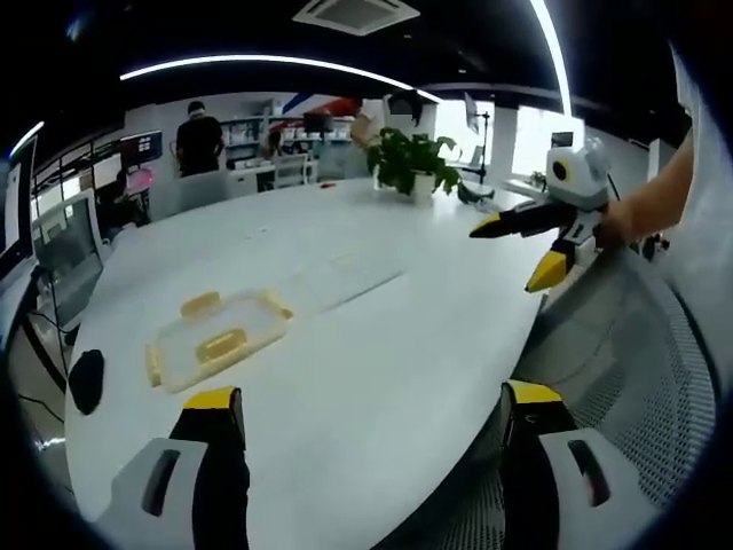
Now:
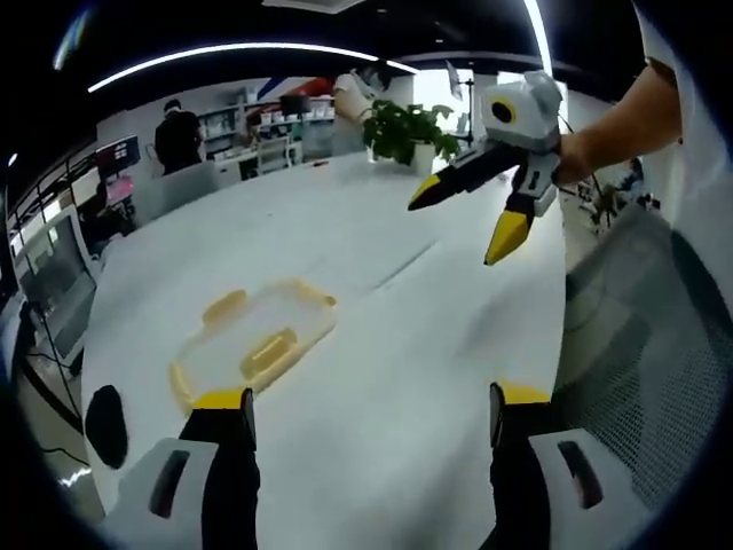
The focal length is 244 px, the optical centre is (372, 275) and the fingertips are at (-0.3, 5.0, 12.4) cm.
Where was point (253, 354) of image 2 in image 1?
[206, 344]
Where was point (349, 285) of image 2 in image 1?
[312, 302]
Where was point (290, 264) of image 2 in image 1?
[267, 276]
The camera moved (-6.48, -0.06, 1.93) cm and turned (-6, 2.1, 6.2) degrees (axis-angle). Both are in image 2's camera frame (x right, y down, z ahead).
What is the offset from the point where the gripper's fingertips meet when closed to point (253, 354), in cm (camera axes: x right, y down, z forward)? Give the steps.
In image 1: (206, 344)
Lens distortion: too large to triangulate
Depth ≈ 17.5 cm
Right of the camera ≈ -9.7 cm
Down from the camera ≈ 6.5 cm
Offset = (right, down, depth) − fingertips = (-9.7, 6.5, 17.5) − (-0.3, 5.0, 12.4) = (-9.4, 1.5, 5.1) cm
Between the fingers? no
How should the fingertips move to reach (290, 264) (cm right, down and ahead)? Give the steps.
In image 1: (267, 276)
Lens distortion: too large to triangulate
Depth ≈ 35.0 cm
Right of the camera ≈ -12.3 cm
Down from the camera ≈ -1.8 cm
Offset = (right, down, depth) − fingertips = (-12.3, -1.8, 35.0) − (-0.3, 5.0, 12.4) = (-12.0, -6.8, 22.6) cm
Between the fingers? no
